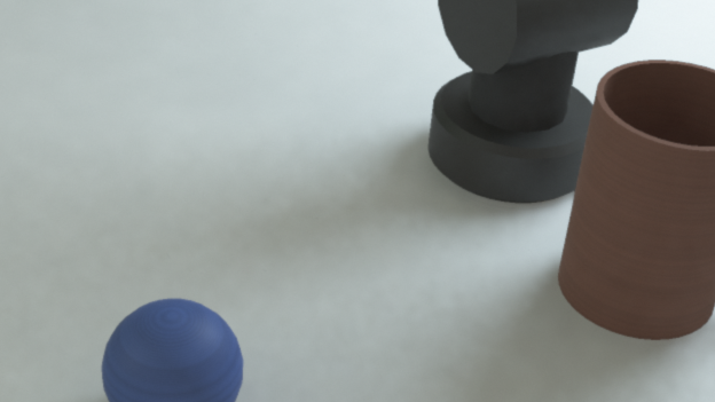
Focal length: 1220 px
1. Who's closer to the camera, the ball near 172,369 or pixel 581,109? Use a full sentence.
Of pixel 581,109 and the ball near 172,369, the one nearer the lens is the ball near 172,369.
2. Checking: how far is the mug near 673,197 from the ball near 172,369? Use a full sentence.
Between the mug near 673,197 and the ball near 172,369, the distance is 221 mm.
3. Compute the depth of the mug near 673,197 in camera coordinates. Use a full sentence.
Looking through the camera, the mug near 673,197 is about 519 mm away.
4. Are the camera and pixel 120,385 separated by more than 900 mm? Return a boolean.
false
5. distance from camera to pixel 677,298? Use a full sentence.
The camera sees pixel 677,298 at a depth of 552 mm.
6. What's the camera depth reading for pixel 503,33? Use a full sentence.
The distance from the camera to pixel 503,33 is 588 mm.
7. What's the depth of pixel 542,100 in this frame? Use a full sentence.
From the lens, pixel 542,100 is about 628 mm away.
